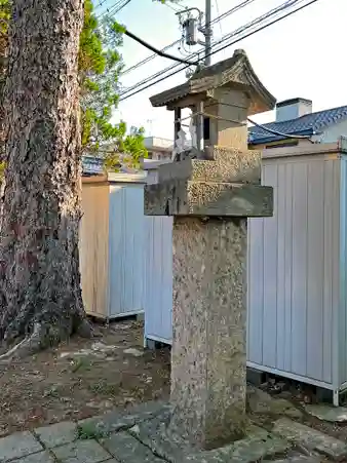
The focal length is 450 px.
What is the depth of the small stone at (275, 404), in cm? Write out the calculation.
Edge pixels: (246, 397), (301, 417)
Real span ≈ 39.9 cm
Apparent span = √((301 − 246)² + (417 − 397)²) = 59 px
Depth = focal length × real span / apparent span = 450 × 39.9 / 59 = 304.3 cm
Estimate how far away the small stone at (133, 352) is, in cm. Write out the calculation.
Edge pixels: (124, 349), (143, 354)
Real span ≈ 18.6 cm
Apparent span = √((143 − 124)² + (354 − 349)²) = 20 px
Depth = focal length × real span / apparent span = 450 × 18.6 / 20 = 418.5 cm
